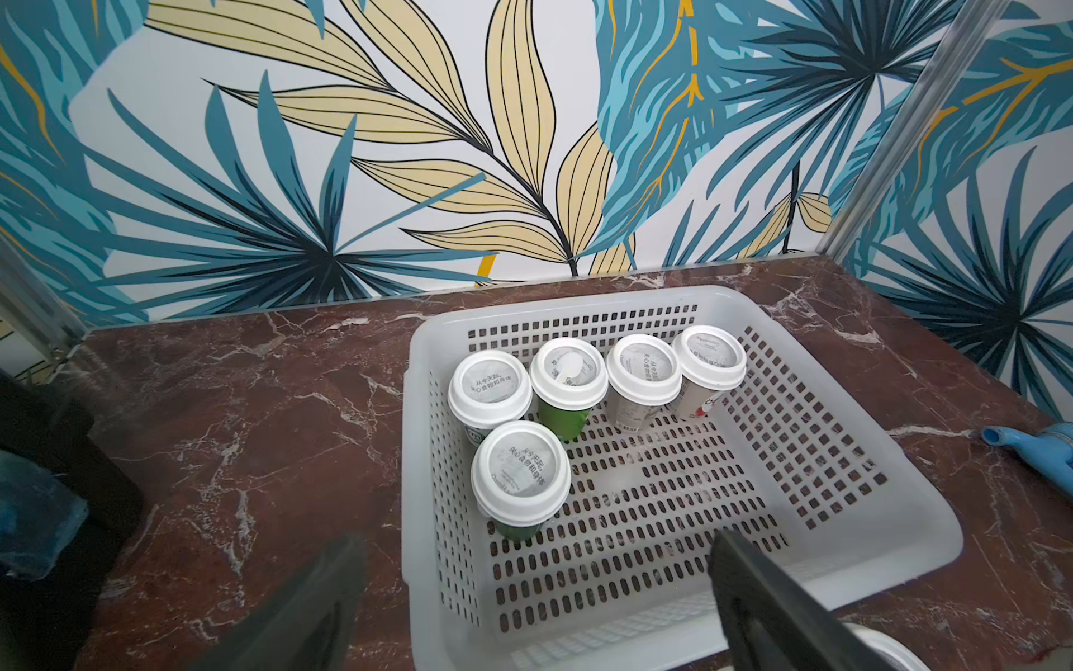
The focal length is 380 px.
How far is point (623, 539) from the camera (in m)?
0.317
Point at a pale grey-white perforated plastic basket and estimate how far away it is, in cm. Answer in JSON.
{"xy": [788, 469], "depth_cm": 34.6}
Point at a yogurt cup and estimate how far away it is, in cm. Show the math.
Position in the image: (520, 471)
Edges: (483, 513), (557, 437)
Apparent size = √((557 − 483)² + (513 − 437)²) = 106 px
True size ≈ 7.2 cm
Depth = focal length × true size / apparent size = 380 × 7.2 / 106 = 25.8 cm
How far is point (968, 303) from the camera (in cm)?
57.3
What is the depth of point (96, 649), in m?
0.249
